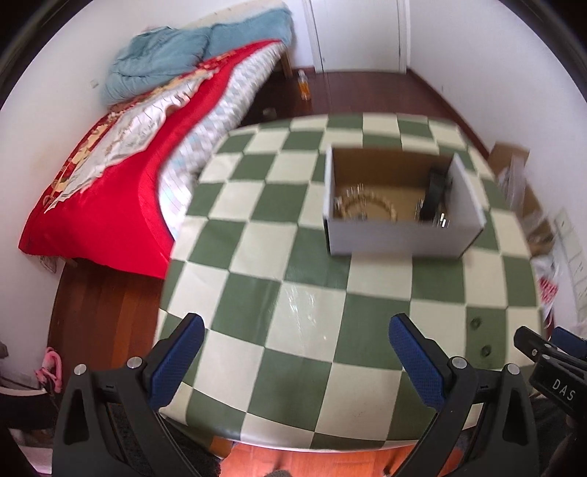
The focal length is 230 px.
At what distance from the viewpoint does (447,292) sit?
0.700ft

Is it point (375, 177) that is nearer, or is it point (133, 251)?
point (375, 177)

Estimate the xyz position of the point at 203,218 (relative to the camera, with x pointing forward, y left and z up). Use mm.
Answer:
(334, 145, 49)

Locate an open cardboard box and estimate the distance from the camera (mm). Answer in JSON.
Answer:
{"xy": [397, 240], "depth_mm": 219}

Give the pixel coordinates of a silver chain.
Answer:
(442, 219)

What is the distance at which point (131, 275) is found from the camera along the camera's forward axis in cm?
86.2

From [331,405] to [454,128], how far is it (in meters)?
0.558

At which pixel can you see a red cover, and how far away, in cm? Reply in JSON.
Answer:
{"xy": [109, 176], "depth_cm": 39.7}

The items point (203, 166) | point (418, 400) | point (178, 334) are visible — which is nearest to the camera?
point (178, 334)

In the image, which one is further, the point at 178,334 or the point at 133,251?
the point at 133,251

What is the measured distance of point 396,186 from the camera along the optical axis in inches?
11.58

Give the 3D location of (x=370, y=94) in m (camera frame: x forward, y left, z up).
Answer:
(1.296, -0.549, 1.130)

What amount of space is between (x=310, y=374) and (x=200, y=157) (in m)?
0.472

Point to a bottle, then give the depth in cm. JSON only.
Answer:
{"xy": [304, 84], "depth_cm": 126.5}

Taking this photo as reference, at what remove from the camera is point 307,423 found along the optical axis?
17.6 cm

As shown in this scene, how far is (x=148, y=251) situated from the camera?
0.463 meters

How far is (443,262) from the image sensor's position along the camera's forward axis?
0.232 m

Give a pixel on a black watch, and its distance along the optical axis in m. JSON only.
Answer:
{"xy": [434, 193], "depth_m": 0.230}

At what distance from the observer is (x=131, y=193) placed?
0.360 meters

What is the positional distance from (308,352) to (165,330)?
0.625 ft

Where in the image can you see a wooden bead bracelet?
(367,205)

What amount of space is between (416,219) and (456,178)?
8.1cm

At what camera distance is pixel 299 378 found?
0.664 feet
